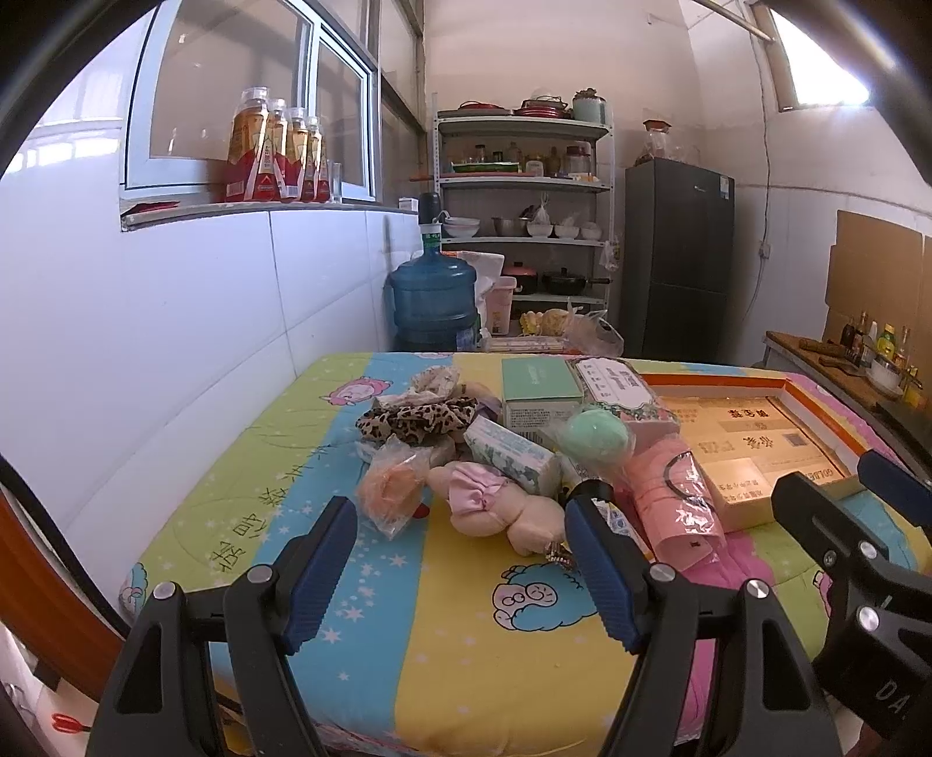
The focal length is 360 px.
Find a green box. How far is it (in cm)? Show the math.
Location: (542, 392)
Opposite edges: (504, 402), (583, 399)
Span in the image = sqrt((583 - 504)^2 + (402 - 399)^2) = 79 px
Actual span ≈ 6.4 cm
Distance = focal length * actual span / span in the image = 360 * 6.4 / 79 = 29.2 cm
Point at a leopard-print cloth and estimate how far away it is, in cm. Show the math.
Location: (412, 424)
Opposite edges: (360, 431), (475, 415)
Span in the image = sqrt((475 - 360)^2 + (431 - 415)^2) = 116 px
Actual span ≈ 9.7 cm
Distance = focal length * actual span / span in the image = 360 * 9.7 / 116 = 30.1 cm
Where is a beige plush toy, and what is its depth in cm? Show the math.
Location: (487, 503)
Opposite edges: (485, 536), (506, 478)
Span in the image = sqrt((506 - 485)^2 + (536 - 478)^2) = 62 px
Actual span ≈ 4.0 cm
Distance = focal length * actual span / span in the image = 360 * 4.0 / 62 = 23.2 cm
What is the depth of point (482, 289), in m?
1.350
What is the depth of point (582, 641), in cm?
16.2
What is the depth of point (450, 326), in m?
1.044
